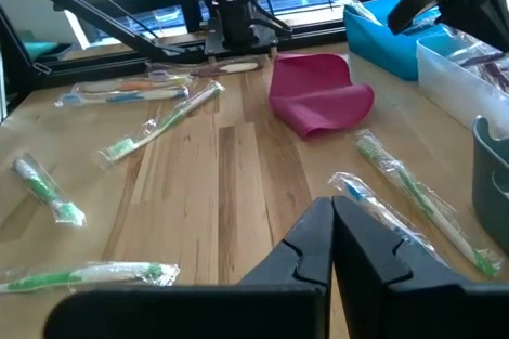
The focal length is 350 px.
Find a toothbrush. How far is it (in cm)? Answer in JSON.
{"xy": [114, 153], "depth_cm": 40.9}
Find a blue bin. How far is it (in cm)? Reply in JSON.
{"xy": [388, 50], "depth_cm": 51.4}
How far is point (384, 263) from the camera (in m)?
0.064
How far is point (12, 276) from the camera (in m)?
0.280
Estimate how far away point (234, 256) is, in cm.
28.1
